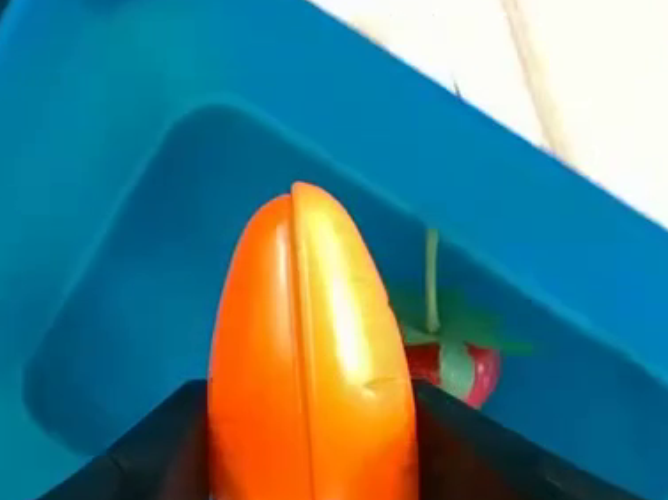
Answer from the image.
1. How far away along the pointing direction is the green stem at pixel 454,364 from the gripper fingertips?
0.027 m
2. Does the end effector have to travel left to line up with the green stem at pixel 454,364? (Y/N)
N
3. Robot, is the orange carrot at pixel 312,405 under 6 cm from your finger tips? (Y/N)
Y
